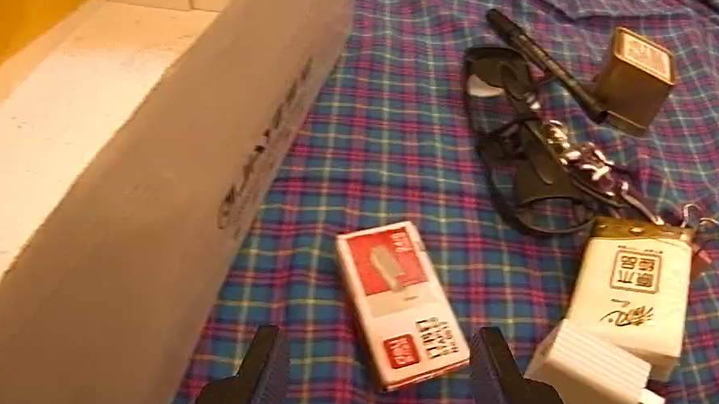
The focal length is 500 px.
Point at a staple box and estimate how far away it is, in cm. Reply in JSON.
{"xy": [401, 307], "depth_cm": 20.1}
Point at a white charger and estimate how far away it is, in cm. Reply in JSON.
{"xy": [584, 369], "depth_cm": 16.8}
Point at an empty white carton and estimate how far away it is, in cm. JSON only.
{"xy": [155, 125], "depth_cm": 11.7}
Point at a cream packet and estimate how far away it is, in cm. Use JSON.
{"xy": [630, 289], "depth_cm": 18.8}
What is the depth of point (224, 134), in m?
0.163
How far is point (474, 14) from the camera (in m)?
0.386
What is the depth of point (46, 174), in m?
0.242
